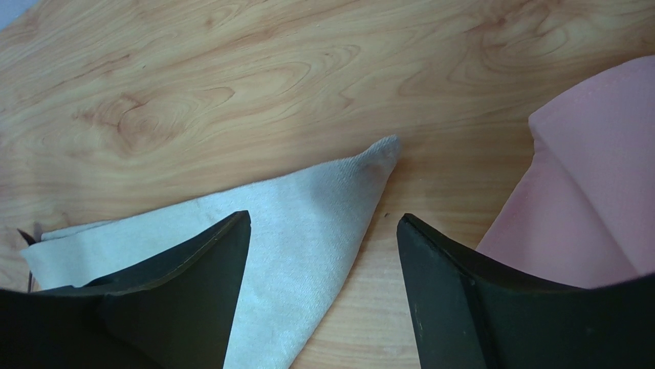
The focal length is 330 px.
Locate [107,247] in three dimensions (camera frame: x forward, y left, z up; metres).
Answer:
(0.328, 0.216, -0.064)

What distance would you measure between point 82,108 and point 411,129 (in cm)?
33.7

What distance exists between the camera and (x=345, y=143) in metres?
0.185

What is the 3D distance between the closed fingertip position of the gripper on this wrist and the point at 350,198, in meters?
0.036

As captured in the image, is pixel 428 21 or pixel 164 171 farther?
pixel 164 171

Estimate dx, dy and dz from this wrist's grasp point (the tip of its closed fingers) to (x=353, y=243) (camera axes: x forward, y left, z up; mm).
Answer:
(36, -18, -16)

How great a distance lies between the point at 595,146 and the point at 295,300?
0.573ft

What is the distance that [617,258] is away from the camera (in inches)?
5.08

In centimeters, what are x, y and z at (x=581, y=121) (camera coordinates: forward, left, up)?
(12.8, -10.1, 2.4)

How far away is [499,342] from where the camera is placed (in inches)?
2.48

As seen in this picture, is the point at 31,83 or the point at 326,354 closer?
the point at 326,354

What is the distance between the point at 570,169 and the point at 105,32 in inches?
14.45

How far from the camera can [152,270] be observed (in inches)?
3.29

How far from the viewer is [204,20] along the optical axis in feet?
0.760

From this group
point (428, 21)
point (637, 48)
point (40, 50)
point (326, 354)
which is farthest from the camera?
point (40, 50)

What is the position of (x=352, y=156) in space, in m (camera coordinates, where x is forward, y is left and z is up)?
(0.184, -0.016, 0.015)

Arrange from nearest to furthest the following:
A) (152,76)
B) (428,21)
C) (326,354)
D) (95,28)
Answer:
1. (428,21)
2. (326,354)
3. (152,76)
4. (95,28)

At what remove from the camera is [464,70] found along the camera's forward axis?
15.0 centimetres

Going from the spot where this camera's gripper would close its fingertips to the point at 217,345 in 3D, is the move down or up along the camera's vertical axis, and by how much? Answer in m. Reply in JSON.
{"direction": "down", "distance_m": 0.036}

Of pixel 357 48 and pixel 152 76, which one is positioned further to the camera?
pixel 152 76

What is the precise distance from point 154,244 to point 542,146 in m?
0.289

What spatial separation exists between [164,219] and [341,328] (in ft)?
0.569

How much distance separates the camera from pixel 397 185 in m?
0.172

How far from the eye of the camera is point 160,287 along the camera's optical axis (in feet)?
0.236

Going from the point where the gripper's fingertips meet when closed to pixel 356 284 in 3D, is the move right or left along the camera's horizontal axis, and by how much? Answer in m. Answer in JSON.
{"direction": "right", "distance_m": 0.020}

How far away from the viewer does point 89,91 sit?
1.060 feet

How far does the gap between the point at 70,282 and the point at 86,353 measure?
1.389ft
